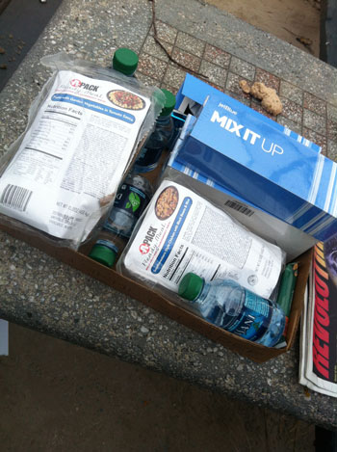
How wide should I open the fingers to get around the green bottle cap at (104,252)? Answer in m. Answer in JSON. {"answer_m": 0.030}
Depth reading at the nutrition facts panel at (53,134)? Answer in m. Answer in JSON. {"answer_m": 0.602}
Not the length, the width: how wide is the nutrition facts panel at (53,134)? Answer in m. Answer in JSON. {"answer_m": 0.045}
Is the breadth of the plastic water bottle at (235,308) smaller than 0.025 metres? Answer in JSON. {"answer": false}
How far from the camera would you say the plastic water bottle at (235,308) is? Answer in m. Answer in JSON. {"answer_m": 0.624}
